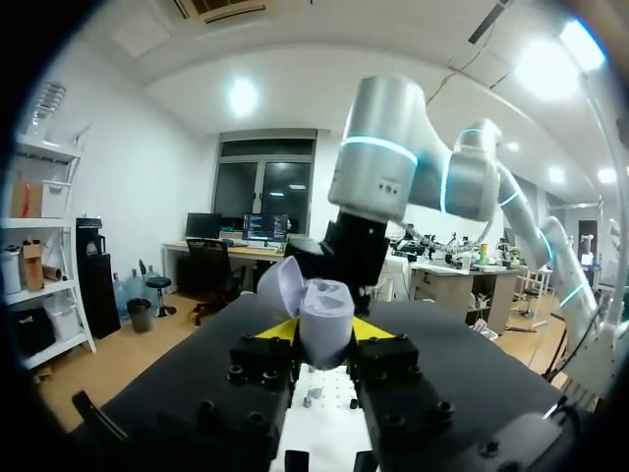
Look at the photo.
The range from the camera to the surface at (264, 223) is 95.7 inches.
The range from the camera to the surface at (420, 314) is 21.6 inches.
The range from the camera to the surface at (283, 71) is 58.3 inches.
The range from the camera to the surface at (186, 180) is 96.4 inches.
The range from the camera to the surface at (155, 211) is 74.9 inches.
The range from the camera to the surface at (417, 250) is 68.2 inches.
